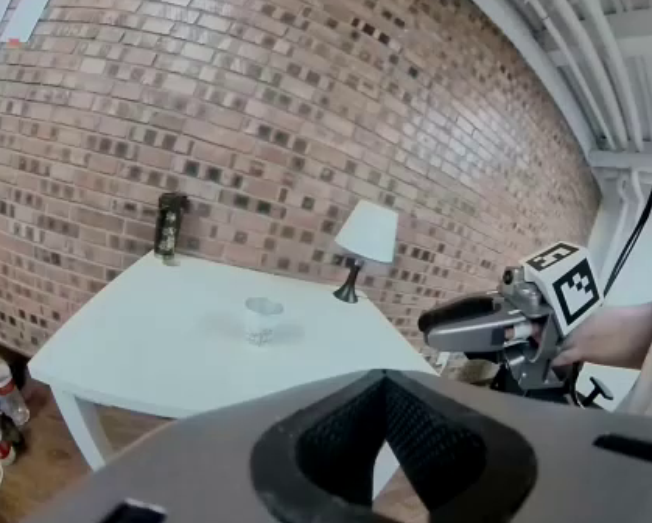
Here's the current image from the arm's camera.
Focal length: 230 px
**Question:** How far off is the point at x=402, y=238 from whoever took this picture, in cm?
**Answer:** The point at x=402, y=238 sits about 102.2 cm away.

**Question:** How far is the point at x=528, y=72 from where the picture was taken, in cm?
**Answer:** Roughly 88.8 cm.

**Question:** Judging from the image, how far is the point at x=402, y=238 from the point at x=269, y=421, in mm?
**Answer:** About 1032 mm apart.

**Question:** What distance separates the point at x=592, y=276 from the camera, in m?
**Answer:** Approximately 0.137 m.

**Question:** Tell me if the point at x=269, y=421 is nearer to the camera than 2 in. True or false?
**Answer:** false

